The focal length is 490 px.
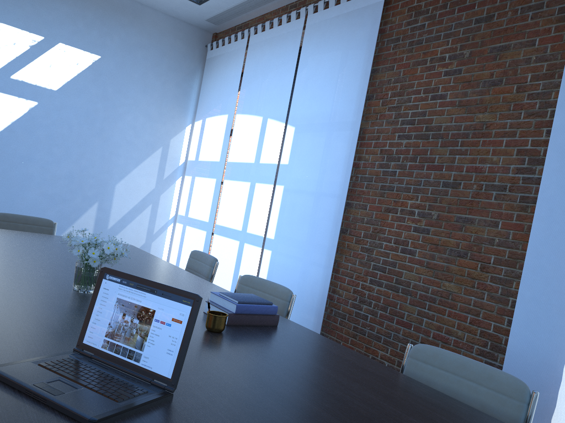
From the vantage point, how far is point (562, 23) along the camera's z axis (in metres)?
3.34

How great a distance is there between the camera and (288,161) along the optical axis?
18.2 ft

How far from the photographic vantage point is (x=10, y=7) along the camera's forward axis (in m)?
6.18

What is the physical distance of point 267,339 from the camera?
2.11 meters

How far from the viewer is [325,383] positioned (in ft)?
5.49

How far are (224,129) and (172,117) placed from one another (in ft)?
3.86

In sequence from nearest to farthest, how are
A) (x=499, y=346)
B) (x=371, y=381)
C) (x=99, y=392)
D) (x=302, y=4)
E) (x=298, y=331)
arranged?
(x=99, y=392) < (x=371, y=381) < (x=298, y=331) < (x=499, y=346) < (x=302, y=4)

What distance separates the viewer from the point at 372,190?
4549 millimetres

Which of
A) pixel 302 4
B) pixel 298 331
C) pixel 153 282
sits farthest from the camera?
pixel 302 4

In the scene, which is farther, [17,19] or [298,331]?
[17,19]

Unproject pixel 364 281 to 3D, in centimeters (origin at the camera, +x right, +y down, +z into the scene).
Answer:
(75, 46, 448)

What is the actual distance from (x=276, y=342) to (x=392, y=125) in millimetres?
2966

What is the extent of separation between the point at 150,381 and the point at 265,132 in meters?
4.95

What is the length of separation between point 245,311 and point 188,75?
6215mm

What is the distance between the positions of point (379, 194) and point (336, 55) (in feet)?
5.46

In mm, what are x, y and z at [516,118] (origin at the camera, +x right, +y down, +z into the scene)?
(1682, -808, 3510)

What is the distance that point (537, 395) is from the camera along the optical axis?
1.74 meters

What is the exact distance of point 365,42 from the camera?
4.79 metres

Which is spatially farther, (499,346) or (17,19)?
(17,19)

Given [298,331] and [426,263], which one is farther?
[426,263]

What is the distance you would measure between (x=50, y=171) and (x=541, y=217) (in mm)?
6042

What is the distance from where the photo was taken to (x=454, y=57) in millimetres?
4008

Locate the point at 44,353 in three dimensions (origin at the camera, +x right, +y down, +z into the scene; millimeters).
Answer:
(-713, 367, 1465)
